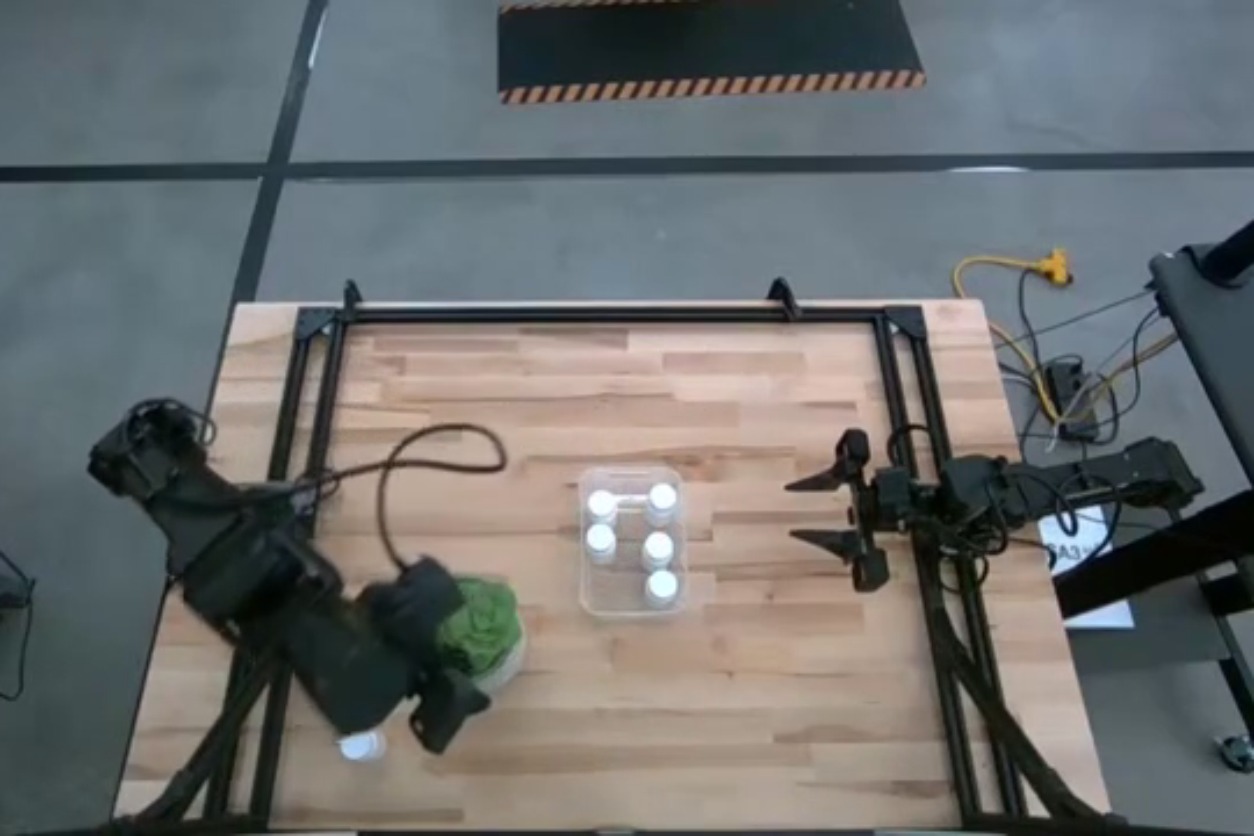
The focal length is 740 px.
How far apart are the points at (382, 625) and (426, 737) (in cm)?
8.8
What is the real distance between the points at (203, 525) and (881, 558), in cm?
66.7
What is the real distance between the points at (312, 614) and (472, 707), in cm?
13.7
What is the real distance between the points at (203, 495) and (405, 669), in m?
0.201
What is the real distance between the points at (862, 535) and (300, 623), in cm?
61.9
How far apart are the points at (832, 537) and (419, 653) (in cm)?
48.8
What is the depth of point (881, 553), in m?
0.818
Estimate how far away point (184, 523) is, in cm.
52.3
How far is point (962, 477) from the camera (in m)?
0.778
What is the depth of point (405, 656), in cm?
58.1
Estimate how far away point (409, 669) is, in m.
0.584
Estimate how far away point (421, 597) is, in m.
0.586
